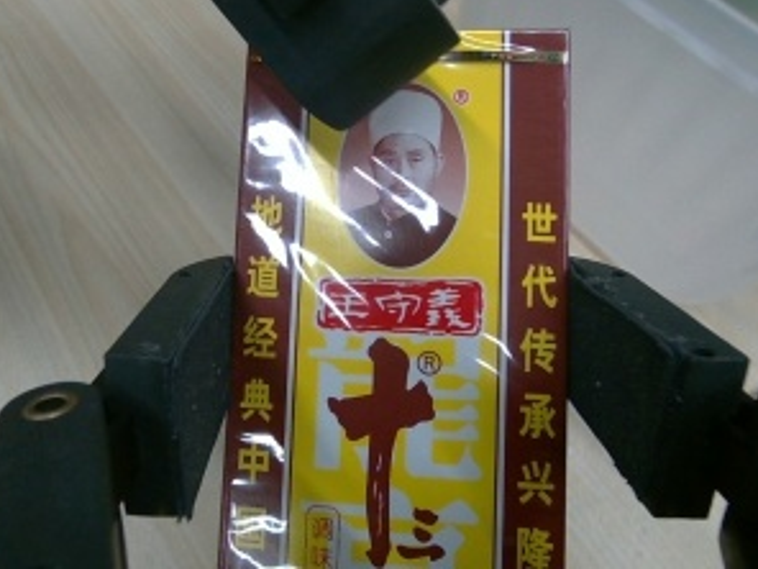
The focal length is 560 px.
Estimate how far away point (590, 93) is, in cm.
15.9
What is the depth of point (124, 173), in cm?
21.1
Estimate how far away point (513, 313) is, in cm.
8.3
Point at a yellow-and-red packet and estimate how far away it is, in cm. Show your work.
Position in the image: (395, 429)
Edges: (239, 297), (567, 301)
Apparent size = sqrt((567 - 239)**2 + (301 - 297)**2) = 328 px
Physical size ~ 5.0 cm
Distance = focal length * physical size / apparent size = 560 * 5.0 / 328 = 8.5 cm
